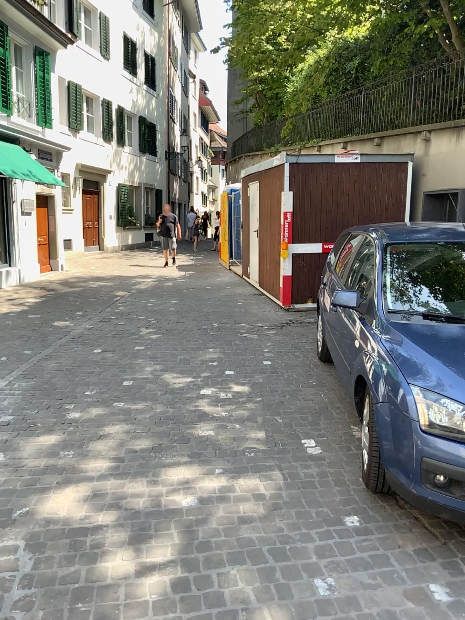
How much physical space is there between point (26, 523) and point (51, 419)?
1435mm

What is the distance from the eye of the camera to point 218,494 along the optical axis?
287 cm

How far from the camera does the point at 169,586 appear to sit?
217cm

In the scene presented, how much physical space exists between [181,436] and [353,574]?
5.52ft

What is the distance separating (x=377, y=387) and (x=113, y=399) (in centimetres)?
257

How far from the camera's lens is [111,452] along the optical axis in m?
3.39

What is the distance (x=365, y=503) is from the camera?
2.77 metres

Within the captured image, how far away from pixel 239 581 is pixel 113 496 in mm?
952

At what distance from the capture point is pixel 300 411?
4.09m

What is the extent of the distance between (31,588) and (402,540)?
1.68m

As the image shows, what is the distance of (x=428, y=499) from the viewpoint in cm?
235

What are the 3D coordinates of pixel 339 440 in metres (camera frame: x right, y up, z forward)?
(0.73, -0.91, 3.56)

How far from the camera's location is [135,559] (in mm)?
2332

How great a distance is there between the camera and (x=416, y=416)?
7.76 feet

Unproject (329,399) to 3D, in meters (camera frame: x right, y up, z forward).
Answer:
(0.81, -0.77, 4.36)

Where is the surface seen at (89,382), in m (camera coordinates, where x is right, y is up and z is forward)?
(-1.36, -0.70, 4.86)

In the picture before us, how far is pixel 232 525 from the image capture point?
258 centimetres
